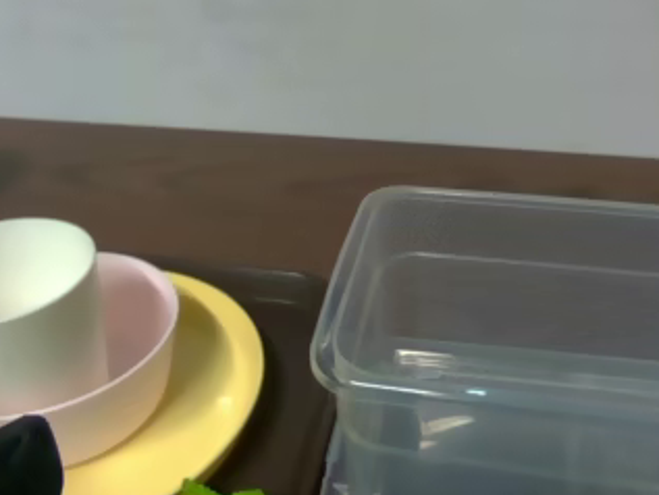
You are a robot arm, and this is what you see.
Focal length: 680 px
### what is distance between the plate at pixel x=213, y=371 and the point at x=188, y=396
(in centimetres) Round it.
2 cm

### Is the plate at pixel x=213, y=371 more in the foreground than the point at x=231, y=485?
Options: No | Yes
No

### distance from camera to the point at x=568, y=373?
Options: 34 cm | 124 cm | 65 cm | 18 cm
34 cm

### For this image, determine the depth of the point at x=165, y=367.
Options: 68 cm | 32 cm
32 cm

